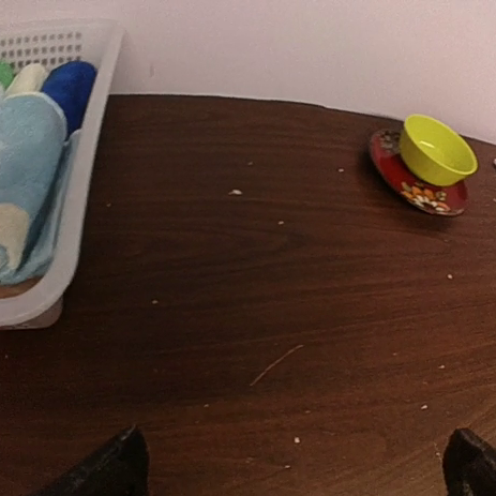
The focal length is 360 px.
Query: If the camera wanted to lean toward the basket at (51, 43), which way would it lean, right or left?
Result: Left
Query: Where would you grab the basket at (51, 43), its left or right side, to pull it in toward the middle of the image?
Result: Right
